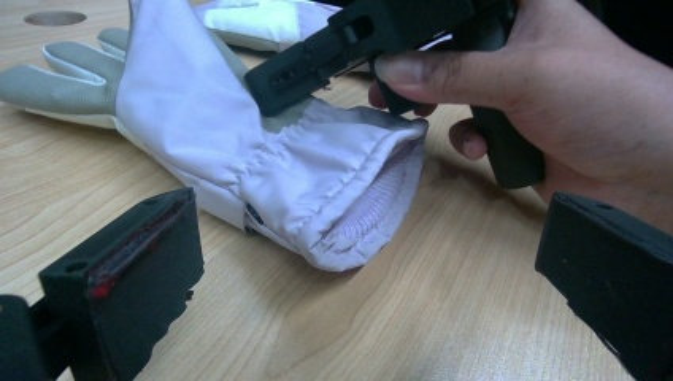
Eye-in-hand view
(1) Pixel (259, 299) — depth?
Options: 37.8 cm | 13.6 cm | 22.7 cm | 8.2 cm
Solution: 13.6 cm
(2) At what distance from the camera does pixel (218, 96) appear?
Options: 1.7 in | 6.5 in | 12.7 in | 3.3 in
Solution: 6.5 in
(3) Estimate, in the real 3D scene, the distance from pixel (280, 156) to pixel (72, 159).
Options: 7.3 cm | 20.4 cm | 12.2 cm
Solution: 12.2 cm
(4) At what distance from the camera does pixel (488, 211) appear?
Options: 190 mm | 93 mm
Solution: 190 mm
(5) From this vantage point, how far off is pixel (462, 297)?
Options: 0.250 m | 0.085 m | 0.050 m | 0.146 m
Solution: 0.146 m
